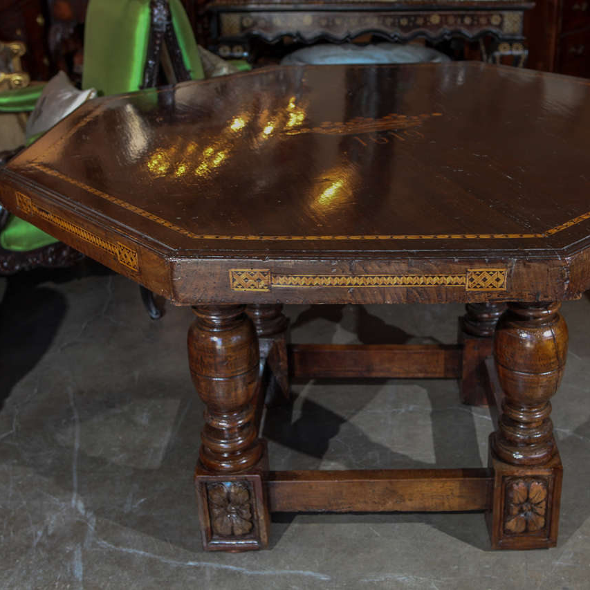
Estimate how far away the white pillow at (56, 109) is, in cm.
291.6
